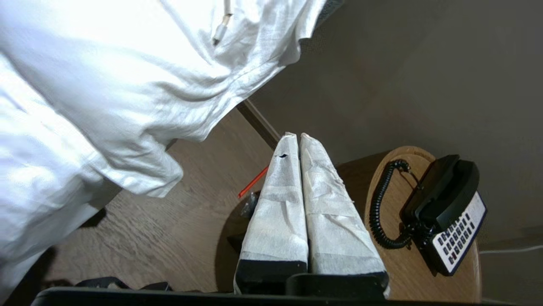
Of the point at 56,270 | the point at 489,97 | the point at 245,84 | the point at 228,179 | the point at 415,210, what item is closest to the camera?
the point at 245,84

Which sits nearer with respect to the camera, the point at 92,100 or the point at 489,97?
the point at 92,100

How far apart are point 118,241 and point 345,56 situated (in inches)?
30.75

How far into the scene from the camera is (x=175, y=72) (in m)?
0.302

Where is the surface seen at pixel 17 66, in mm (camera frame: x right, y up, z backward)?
(-225, 80, -242)

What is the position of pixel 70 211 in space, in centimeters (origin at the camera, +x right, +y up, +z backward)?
(-26.8, -7.3, -36.3)

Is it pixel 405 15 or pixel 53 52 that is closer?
pixel 53 52

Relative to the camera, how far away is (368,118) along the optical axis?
2.556ft

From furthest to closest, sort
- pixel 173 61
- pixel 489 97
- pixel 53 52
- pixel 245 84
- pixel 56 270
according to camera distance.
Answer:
pixel 56 270
pixel 489 97
pixel 245 84
pixel 173 61
pixel 53 52

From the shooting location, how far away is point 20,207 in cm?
25.0

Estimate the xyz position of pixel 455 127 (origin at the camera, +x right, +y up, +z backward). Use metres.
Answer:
(0.441, 0.070, -0.650)

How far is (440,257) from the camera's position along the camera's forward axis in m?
0.503

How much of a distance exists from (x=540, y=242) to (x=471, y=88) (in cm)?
49.2

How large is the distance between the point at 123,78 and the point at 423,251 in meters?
0.569

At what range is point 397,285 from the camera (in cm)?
47.1

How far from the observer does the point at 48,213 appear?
0.915 ft

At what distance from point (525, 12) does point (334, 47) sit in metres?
0.358

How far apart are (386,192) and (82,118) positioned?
479 mm

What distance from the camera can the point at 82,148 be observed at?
0.286 metres

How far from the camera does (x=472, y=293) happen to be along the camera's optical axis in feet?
1.932

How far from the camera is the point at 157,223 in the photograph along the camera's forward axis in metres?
0.819

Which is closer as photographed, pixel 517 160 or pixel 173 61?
pixel 173 61

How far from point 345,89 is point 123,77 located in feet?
2.013
